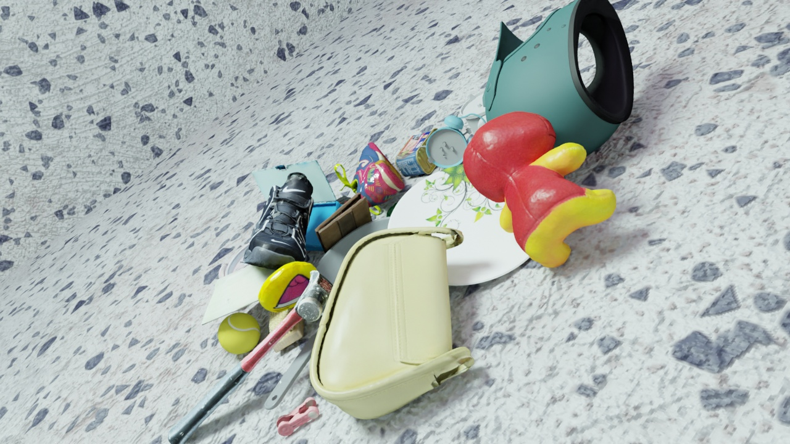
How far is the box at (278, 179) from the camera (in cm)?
109.7
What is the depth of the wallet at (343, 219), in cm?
95.5
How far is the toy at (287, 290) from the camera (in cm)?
82.3
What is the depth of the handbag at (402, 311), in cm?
68.3
